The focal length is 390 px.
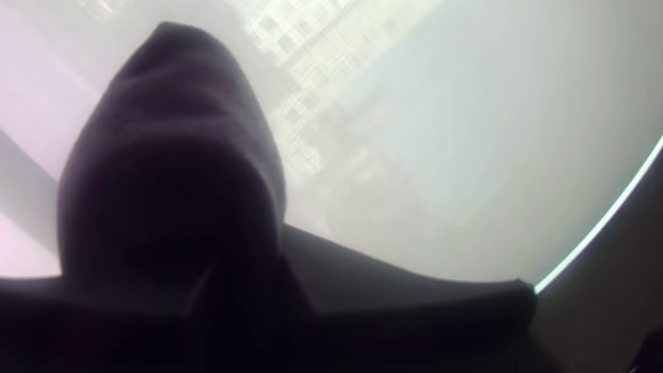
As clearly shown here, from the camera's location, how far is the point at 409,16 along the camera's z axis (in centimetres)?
34.4

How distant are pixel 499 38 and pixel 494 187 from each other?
193 millimetres

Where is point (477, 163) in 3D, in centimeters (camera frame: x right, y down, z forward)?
(18.4, -2.3, 45.6)

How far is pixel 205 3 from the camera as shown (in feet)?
0.944

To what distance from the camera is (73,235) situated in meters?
0.070

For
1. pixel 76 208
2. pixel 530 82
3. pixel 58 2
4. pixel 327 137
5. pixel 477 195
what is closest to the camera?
pixel 76 208

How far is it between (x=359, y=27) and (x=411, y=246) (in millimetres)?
284

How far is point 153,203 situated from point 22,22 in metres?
0.328

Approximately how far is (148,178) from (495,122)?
1.448 ft

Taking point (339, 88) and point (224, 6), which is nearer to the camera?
point (224, 6)

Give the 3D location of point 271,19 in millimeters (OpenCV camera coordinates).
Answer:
(-50, -146, 311)

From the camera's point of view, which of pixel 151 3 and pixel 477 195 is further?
pixel 477 195

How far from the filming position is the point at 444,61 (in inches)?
14.87

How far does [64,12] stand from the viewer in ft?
0.822

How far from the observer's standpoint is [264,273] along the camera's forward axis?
78mm

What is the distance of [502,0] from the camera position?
362mm

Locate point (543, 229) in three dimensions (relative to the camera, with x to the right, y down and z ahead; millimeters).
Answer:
(356, 82, 568)

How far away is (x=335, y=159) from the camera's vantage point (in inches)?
15.63

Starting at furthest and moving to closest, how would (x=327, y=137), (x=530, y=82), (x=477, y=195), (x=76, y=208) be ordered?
(x=477, y=195)
(x=530, y=82)
(x=327, y=137)
(x=76, y=208)

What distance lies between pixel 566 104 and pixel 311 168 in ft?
1.212

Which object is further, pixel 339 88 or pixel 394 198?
pixel 394 198

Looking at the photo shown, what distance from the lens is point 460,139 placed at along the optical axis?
0.429 metres

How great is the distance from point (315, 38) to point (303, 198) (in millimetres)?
167
